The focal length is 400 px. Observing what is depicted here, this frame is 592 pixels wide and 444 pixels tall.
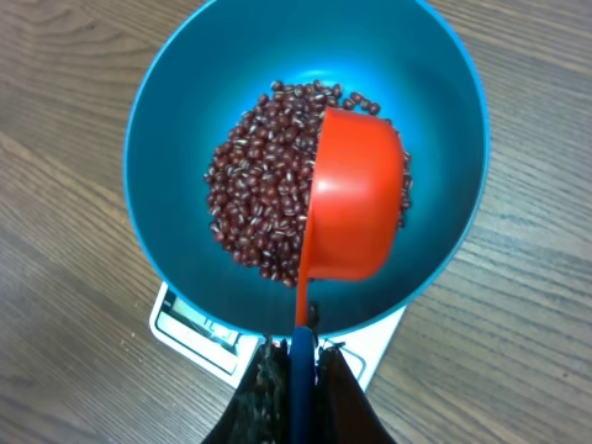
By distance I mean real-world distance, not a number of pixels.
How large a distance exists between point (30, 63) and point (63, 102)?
55mm

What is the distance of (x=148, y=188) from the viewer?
20.7cm

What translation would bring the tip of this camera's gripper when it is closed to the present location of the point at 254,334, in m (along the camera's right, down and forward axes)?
(-0.021, 0.014, 0.077)

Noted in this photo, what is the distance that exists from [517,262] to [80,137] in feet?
1.116

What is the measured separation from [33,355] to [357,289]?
0.922 feet

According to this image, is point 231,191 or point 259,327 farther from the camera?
point 231,191

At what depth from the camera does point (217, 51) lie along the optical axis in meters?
0.213

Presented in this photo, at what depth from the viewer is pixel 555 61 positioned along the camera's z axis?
24.1cm

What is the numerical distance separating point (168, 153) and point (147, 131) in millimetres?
18

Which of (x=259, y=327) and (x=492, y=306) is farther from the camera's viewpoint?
(x=492, y=306)

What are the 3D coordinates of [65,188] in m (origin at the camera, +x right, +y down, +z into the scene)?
(-0.189, -0.028, 0.335)

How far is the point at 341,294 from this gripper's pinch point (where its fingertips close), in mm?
120

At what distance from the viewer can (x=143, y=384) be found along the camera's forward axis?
30.1 centimetres

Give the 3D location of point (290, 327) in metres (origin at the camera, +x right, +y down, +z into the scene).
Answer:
(-0.002, 0.048, 0.181)

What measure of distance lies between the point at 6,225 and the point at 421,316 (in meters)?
0.345

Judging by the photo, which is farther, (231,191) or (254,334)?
(231,191)

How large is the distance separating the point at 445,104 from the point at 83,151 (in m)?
0.286

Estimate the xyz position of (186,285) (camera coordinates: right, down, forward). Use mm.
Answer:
(-51, 30, 190)

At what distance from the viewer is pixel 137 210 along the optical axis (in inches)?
7.74

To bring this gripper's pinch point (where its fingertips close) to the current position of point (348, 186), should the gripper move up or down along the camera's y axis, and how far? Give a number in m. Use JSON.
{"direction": "up", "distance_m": 0.047}

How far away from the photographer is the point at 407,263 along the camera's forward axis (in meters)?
0.195

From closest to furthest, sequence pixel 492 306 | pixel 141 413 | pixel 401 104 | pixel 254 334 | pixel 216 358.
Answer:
1. pixel 254 334
2. pixel 401 104
3. pixel 492 306
4. pixel 216 358
5. pixel 141 413

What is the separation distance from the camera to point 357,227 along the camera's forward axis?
14.4 centimetres

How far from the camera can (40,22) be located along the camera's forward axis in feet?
1.173

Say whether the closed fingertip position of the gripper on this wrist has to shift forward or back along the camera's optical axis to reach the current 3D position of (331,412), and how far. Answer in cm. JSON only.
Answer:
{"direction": "back", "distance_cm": 3.2}

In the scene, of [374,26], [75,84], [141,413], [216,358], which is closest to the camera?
[374,26]

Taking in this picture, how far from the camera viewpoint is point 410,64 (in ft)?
0.637
